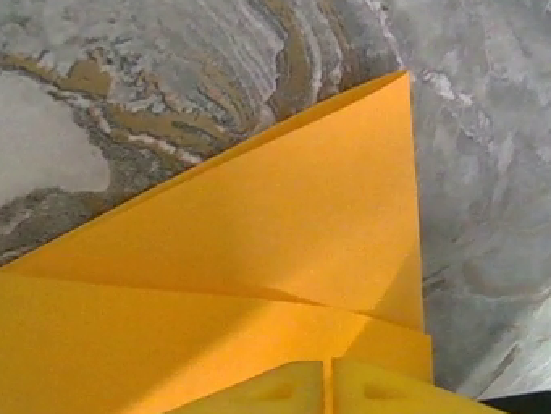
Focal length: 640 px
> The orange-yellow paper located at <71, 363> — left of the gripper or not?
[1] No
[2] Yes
2
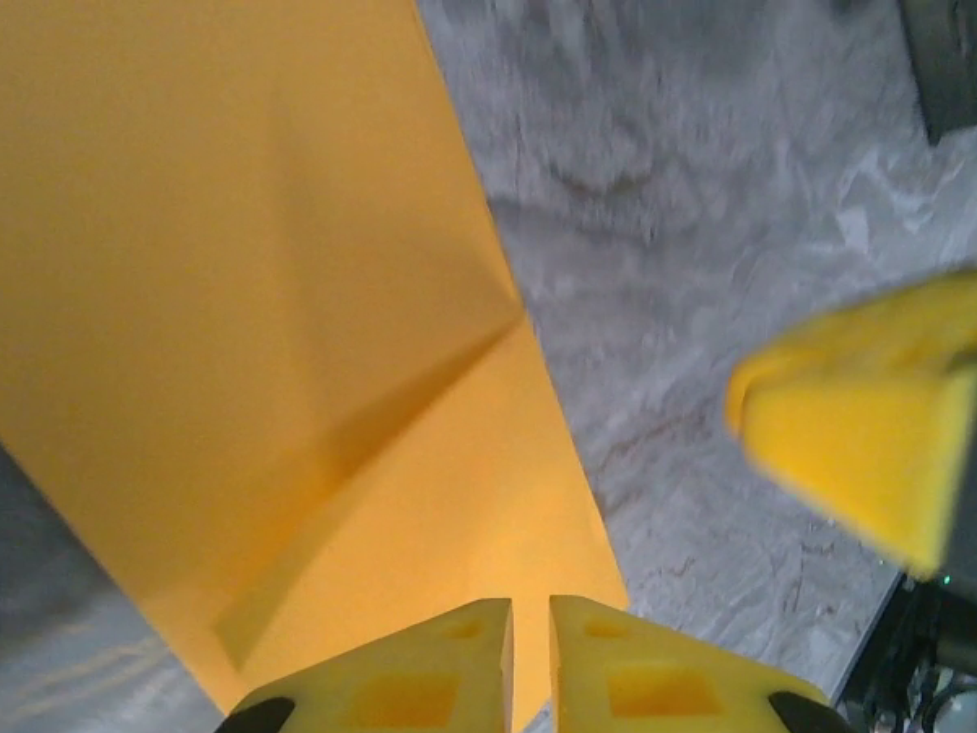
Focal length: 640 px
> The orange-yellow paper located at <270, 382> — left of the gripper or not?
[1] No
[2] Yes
2
